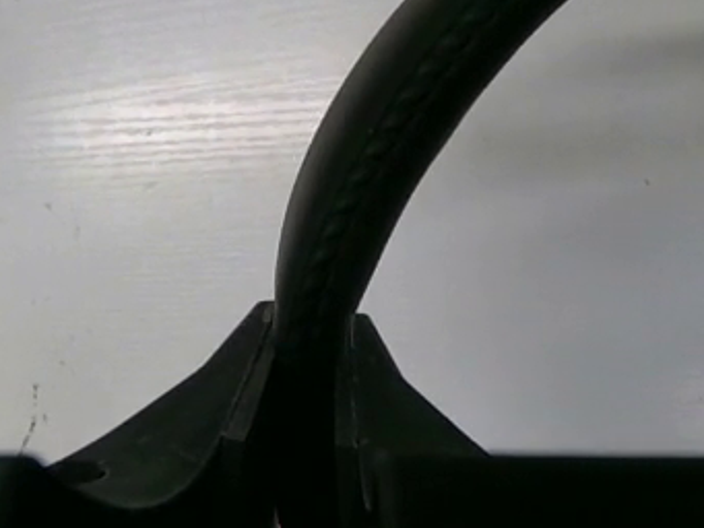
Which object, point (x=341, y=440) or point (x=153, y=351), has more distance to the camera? point (x=153, y=351)
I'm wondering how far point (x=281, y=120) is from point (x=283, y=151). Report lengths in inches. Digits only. 0.5
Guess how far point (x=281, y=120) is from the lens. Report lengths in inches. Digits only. 13.9
